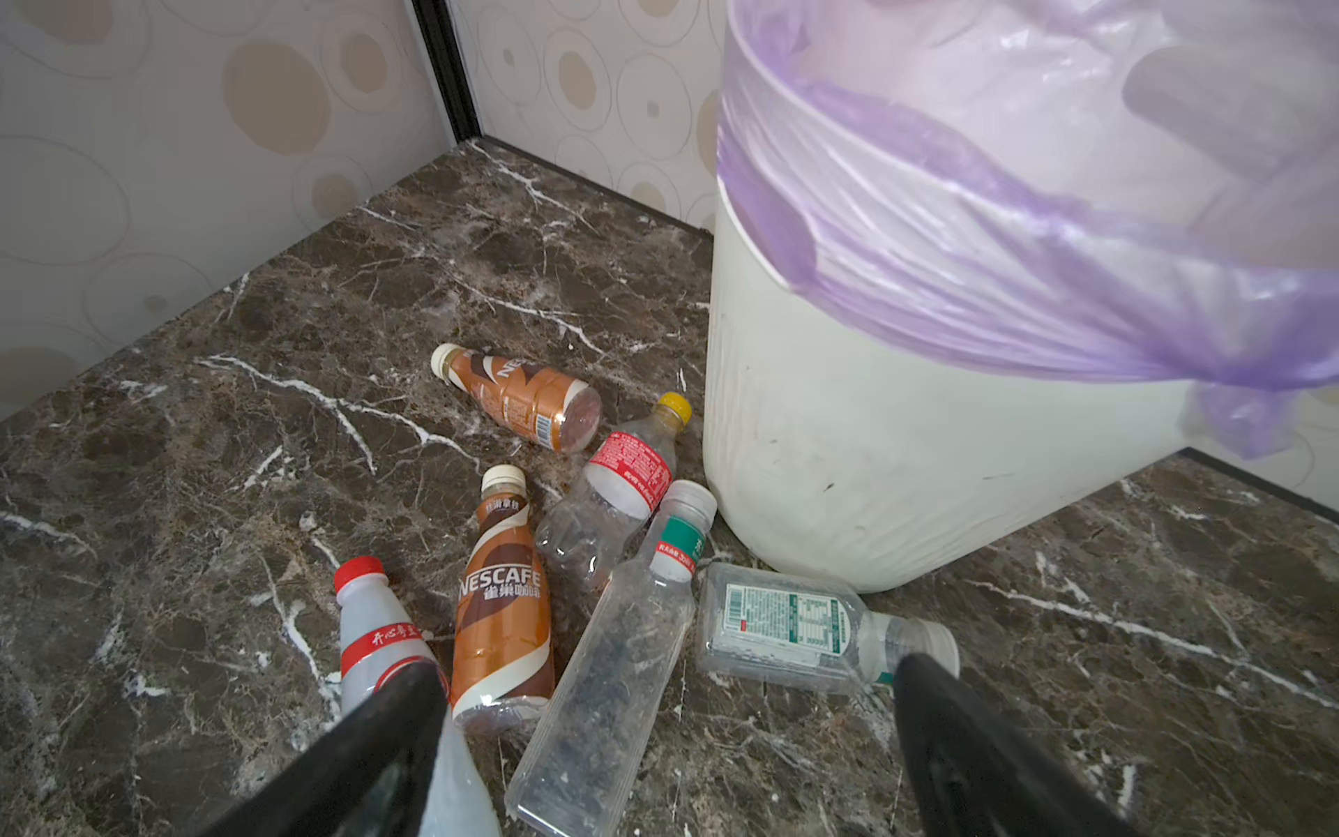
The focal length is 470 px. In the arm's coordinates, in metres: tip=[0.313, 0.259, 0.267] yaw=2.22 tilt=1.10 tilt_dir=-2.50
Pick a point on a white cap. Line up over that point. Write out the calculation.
White cap: pixel (504, 472)
Going straight down, the gripper lands at: (655, 751)
Error right in the picture ≈ -0.120 m
Error up in the picture ≈ 0.166 m
Picture right, in the arm's axes = (cos(yaw), sin(yaw)) = (cos(2.22), sin(2.22)) = (-0.605, 0.797)
Picture up, in the arm's axes = (-sin(yaw), cos(yaw)) = (-0.797, -0.605)
Move = error right × picture right + error up × picture up = -0.120 × (-0.605, 0.797) + 0.166 × (-0.797, -0.605) = (-0.060, -0.196) m
Goal = tip + move = (0.313, 0.259) + (-0.060, -0.196) = (0.253, 0.063) m
Length of the move = √((-0.060)² + (-0.196)²) = 0.205 m
Lined up to begin with (within 0.02 m)? 0.205 ≥ 0.02, so no
